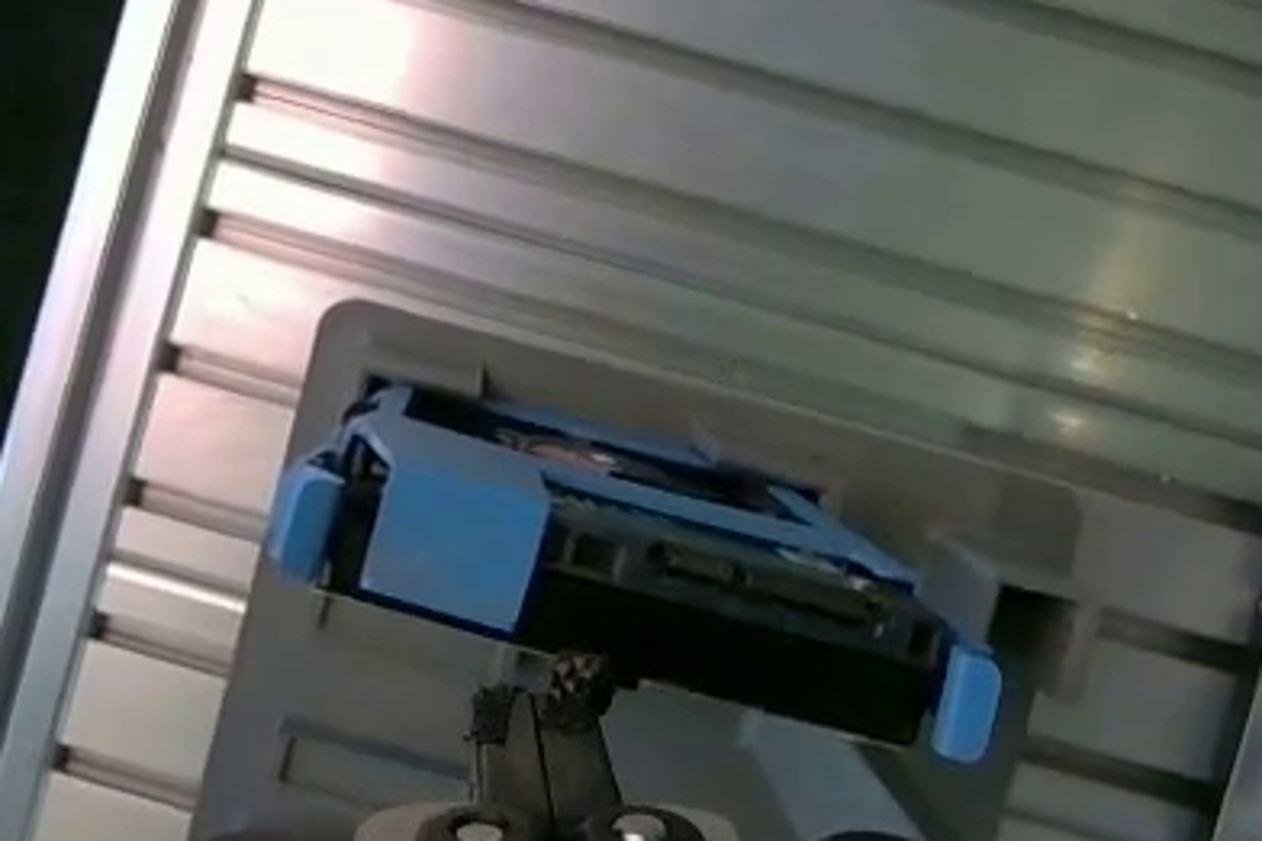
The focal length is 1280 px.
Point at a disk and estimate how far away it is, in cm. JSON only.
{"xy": [635, 555], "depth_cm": 20.5}
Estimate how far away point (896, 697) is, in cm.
20.3
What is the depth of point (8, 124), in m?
1.168
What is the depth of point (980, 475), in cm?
35.1
